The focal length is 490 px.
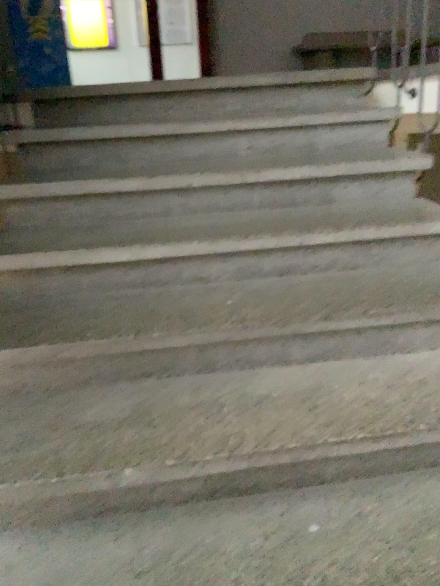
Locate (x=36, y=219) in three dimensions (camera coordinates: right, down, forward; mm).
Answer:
(-662, -243, 1789)

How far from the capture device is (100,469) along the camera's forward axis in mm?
1069

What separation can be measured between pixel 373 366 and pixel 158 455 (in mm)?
673

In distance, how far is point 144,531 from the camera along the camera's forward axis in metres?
1.10

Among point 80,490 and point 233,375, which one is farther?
point 233,375

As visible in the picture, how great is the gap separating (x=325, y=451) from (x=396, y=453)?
0.71ft

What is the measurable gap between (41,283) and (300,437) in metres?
0.99

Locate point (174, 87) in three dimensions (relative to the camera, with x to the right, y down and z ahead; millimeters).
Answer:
(-206, -917, 2260)

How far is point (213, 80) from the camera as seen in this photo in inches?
90.4

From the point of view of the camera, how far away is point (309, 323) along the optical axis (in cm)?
137

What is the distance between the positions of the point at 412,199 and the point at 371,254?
1.17 feet

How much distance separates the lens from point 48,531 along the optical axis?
3.64ft

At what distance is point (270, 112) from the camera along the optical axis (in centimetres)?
227

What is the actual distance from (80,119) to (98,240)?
2.52ft

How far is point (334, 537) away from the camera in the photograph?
1.05m

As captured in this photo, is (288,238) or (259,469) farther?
(288,238)

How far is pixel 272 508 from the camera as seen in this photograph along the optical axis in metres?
1.14

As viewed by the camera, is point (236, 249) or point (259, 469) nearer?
point (259, 469)

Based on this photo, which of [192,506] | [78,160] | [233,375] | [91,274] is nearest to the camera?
[192,506]

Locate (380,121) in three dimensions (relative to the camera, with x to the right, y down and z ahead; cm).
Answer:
(71, -73, 217)

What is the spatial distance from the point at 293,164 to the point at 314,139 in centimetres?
20

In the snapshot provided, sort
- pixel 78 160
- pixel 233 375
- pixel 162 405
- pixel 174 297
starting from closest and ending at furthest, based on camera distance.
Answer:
pixel 162 405 → pixel 233 375 → pixel 174 297 → pixel 78 160

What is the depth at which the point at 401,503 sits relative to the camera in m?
1.14
